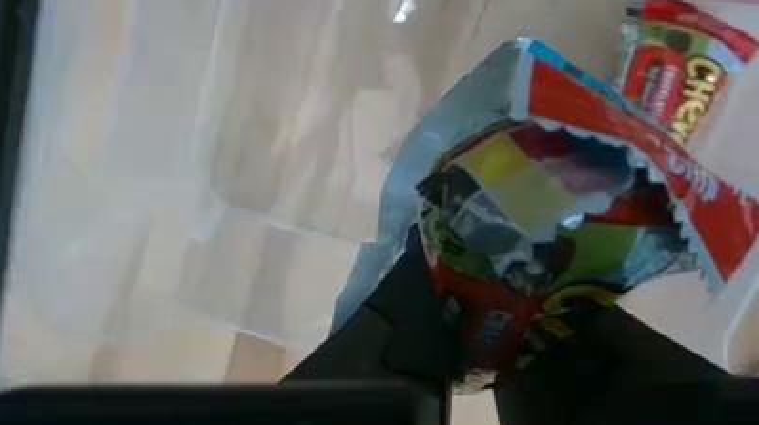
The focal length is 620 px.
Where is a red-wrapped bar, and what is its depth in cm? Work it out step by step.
Position in the image: (689, 48)
Edge pixels: (626, 20), (719, 90)
Size in the image = √((719 − 626)² + (90 − 20)²) = 116 px
Real size ≈ 3.4 cm
Distance from the camera = focal length × real size / size in the image = 620 × 3.4 / 116 = 18.2 cm
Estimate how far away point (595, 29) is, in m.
0.205
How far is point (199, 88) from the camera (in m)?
0.222
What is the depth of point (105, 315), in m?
0.253
